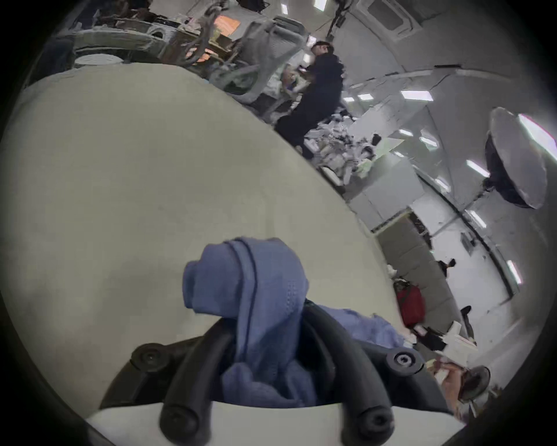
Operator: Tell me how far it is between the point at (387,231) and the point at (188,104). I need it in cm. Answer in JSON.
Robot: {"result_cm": 154.3}
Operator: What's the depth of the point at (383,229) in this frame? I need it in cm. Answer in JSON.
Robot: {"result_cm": 127.9}
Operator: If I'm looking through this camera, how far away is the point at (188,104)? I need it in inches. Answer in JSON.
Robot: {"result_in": 14.9}
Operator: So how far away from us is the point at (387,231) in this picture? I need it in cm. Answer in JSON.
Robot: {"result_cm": 122.6}
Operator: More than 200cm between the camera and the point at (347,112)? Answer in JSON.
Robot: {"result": true}
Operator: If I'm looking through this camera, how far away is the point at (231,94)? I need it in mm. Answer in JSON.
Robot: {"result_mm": 787}
